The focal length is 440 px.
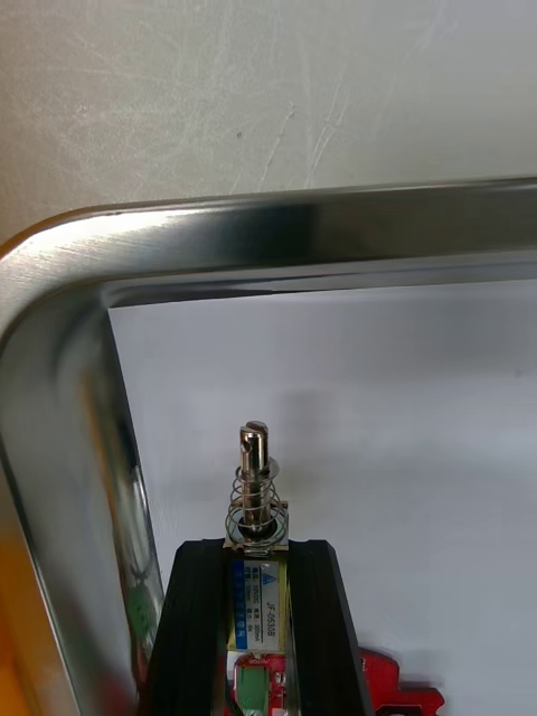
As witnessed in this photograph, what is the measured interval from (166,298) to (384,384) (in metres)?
0.059

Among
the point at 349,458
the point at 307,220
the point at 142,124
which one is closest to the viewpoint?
the point at 307,220

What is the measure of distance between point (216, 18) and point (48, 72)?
37 millimetres

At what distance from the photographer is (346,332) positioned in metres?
0.110

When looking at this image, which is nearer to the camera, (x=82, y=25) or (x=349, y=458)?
(x=82, y=25)

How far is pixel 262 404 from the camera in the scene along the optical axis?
115mm

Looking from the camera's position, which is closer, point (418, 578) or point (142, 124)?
point (142, 124)

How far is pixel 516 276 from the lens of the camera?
10.6 centimetres

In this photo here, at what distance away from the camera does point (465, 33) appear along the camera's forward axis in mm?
91

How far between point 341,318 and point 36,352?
69 millimetres

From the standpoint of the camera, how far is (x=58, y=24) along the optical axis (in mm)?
90

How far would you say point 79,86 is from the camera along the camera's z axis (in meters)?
0.094

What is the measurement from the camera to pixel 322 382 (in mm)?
114

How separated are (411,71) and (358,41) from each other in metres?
0.013

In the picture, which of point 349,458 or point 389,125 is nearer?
point 389,125

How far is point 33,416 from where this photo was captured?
95 mm

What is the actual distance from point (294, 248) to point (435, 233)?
0.024 m

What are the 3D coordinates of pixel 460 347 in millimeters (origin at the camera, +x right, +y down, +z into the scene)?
(52, 0, 111)

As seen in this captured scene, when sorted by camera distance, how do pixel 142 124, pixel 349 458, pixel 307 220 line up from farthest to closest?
1. pixel 349 458
2. pixel 142 124
3. pixel 307 220

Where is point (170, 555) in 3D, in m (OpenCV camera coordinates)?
(-0.026, 0.062, 0.131)

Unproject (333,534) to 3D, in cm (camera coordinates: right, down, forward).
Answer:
(2.2, 5.5, 12.9)

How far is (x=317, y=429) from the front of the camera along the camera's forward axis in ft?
0.387

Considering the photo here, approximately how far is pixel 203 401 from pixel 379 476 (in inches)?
2.12
